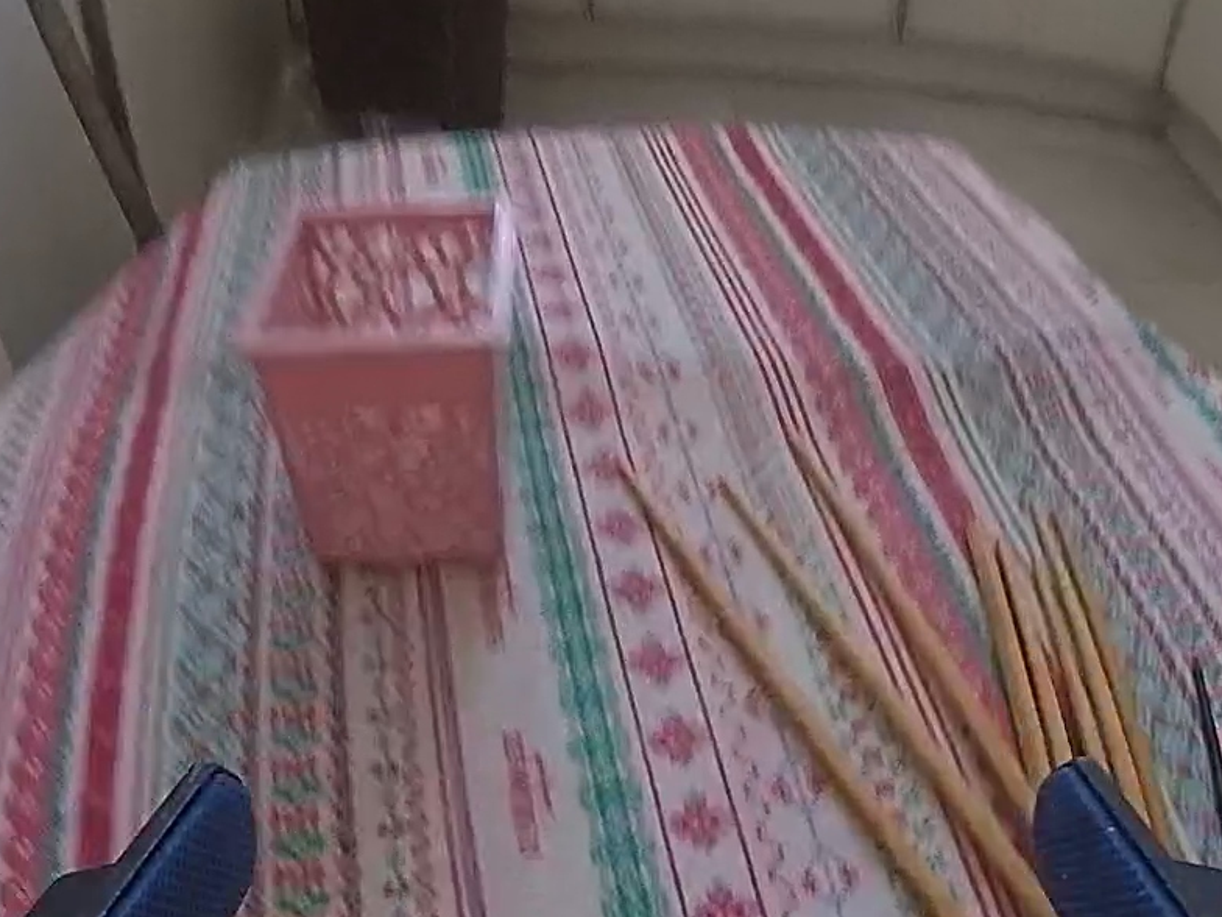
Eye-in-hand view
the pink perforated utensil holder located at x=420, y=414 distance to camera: 27.0cm
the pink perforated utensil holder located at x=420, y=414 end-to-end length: 11.8cm
